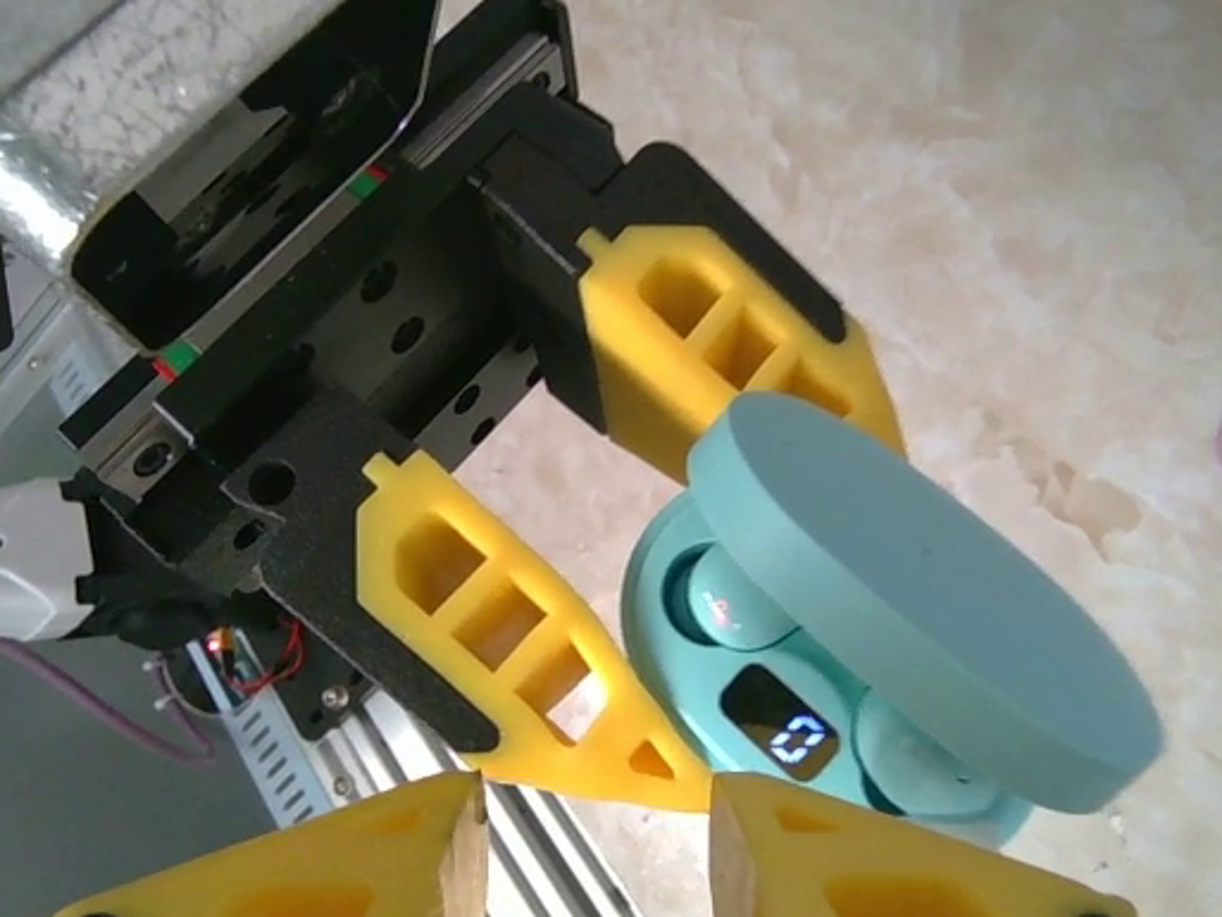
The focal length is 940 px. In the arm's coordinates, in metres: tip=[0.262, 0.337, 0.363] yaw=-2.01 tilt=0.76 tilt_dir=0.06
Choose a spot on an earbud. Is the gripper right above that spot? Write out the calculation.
Earbud: pixel (732, 613)
Spot straight below the gripper: (697, 779)
Error right in the image ≈ 0.007 m
Error up in the image ≈ 0.021 m
Image right, in the arm's axes = (cos(yaw), sin(yaw)) = (cos(-2.01), sin(-2.01)) = (-0.425, -0.905)
Image up, in the arm's axes = (-sin(yaw), cos(yaw)) = (0.905, -0.425)
Move = error right × image right + error up × image up = 0.007 × (-0.425, -0.905) + 0.021 × (0.905, -0.425) = (0.016, -0.015) m
Goal = tip + move = (0.262, 0.337) + (0.016, -0.015) = (0.278, 0.322) m
Distance to move = √(0.016² + (-0.015)²) = 0.022 m
Lined up (within 0.02 m)? 0.022 ≥ 0.02, so no
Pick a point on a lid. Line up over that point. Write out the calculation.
Lid: pixel (923, 601)
Spot straight below the gripper: (697, 779)
Error right in the image ≈ 0.031 m
Error up in the image ≈ 0.020 m
Image right, in the arm's axes = (cos(yaw), sin(yaw)) = (cos(-2.01), sin(-2.01)) = (-0.425, -0.905)
Image up, in the arm's axes = (-sin(yaw), cos(yaw)) = (0.905, -0.425)
Move = error right × image right + error up × image up = 0.031 × (-0.425, -0.905) + 0.020 × (0.905, -0.425) = (0.005, -0.037) m
Goal = tip + move = (0.262, 0.337) + (0.005, -0.037) = (0.267, 0.300) m
Distance to move = √(0.005² + (-0.037)²) = 0.037 m
Lined up already (within 0.02 m)? 0.037 ≥ 0.02, so no
